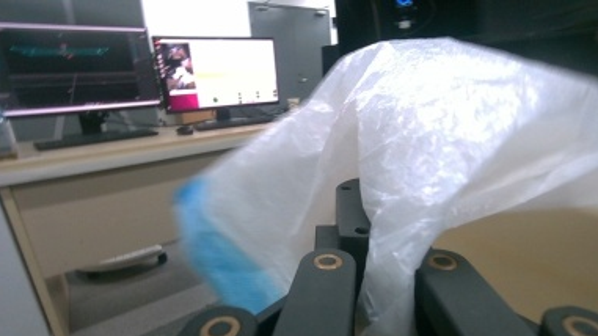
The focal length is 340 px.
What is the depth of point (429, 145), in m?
0.088
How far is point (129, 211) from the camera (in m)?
1.282
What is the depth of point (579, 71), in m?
1.012
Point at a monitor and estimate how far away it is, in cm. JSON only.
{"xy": [217, 69], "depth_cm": 168.2}
